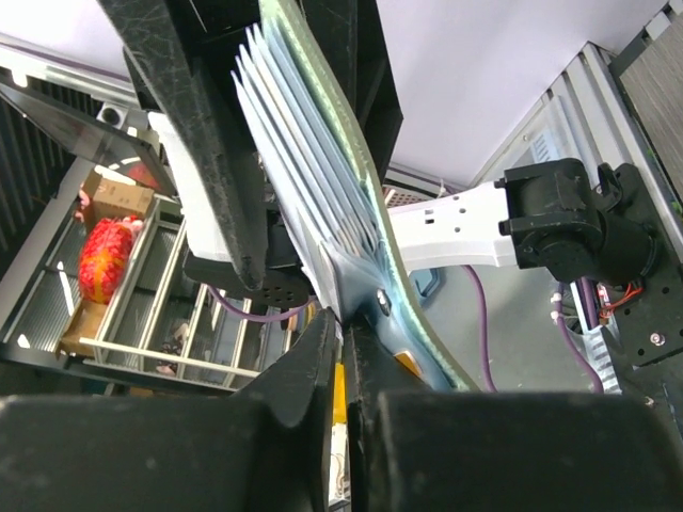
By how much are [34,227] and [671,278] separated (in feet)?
15.197

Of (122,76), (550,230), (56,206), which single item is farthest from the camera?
(56,206)

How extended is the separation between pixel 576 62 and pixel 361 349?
25.01 inches

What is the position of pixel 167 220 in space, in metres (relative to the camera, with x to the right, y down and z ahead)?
(-1.604, -0.328, 4.270)

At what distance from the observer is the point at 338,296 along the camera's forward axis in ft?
0.440

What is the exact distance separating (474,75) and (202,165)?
1.910 feet

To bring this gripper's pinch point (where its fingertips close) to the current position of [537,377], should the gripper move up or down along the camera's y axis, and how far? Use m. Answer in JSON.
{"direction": "down", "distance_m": 0.117}

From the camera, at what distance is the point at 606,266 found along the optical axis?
1.287 ft

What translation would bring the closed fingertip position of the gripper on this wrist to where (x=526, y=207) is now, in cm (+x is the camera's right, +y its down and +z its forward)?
(15.4, -6.0, 23.0)

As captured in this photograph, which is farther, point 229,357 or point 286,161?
point 229,357

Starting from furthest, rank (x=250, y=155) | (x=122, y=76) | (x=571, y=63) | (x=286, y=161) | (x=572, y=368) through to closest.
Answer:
1. (x=122, y=76)
2. (x=571, y=63)
3. (x=572, y=368)
4. (x=250, y=155)
5. (x=286, y=161)

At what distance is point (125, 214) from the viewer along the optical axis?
4017 millimetres

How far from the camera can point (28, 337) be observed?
368.1cm

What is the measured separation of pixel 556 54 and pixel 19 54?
0.721 m

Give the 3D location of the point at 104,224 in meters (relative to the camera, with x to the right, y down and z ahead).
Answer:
(-1.970, -0.260, 3.844)

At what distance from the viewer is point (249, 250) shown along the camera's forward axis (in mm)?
143

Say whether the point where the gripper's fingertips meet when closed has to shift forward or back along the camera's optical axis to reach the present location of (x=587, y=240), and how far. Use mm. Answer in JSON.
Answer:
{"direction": "forward", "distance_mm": 220}

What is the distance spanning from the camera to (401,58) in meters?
0.619

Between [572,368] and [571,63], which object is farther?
[571,63]

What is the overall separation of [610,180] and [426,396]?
0.497m

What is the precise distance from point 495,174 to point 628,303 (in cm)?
35.4

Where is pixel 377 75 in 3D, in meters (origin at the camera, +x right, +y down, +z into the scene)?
(0.013, -0.066, 0.168)

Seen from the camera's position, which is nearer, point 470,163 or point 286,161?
point 286,161

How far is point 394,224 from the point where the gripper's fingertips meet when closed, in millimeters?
281

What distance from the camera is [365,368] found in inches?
3.62

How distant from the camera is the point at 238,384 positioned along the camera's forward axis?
143.29 inches

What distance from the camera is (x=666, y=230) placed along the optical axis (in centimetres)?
40.7
